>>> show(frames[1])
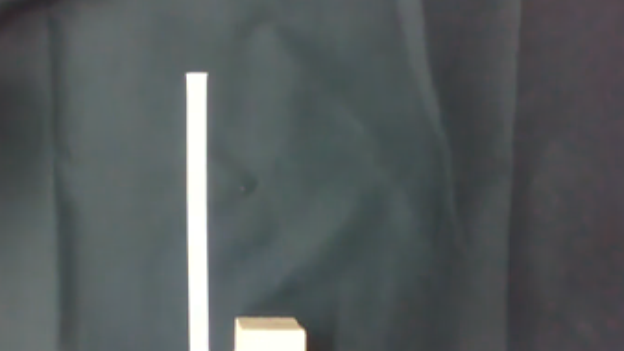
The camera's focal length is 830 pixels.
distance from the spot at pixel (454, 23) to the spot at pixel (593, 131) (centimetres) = 9.0
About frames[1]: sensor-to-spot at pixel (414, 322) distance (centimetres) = 43.0
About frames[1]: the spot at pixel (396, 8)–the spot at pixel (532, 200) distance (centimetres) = 11.9
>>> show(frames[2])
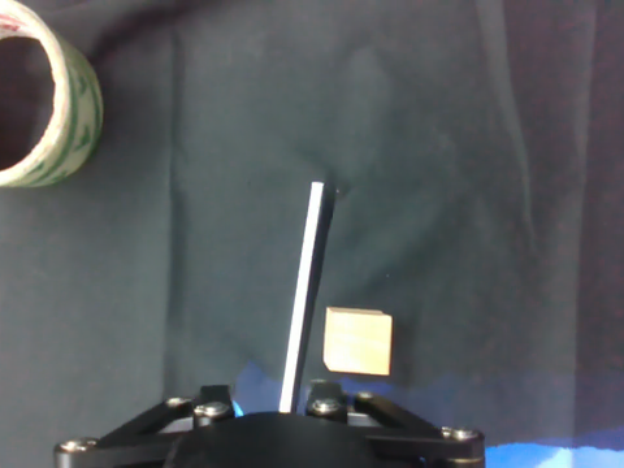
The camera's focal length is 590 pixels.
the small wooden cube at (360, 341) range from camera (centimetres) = 29.8
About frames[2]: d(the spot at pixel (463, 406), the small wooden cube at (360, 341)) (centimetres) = 7.6
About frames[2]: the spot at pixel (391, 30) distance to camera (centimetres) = 33.2
